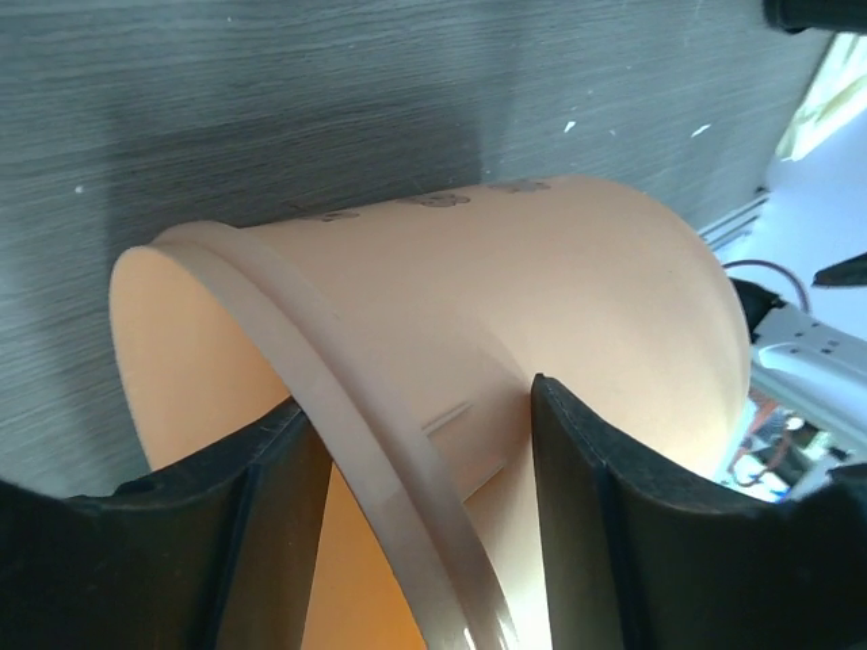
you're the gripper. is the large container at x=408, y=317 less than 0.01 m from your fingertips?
no
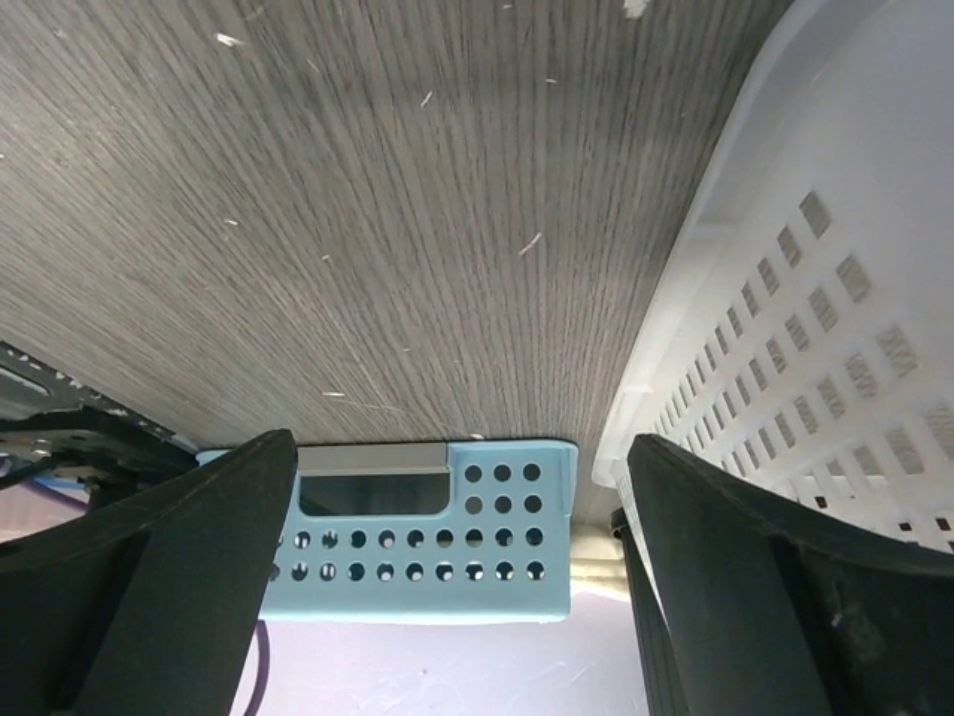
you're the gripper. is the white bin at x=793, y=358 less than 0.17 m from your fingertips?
yes
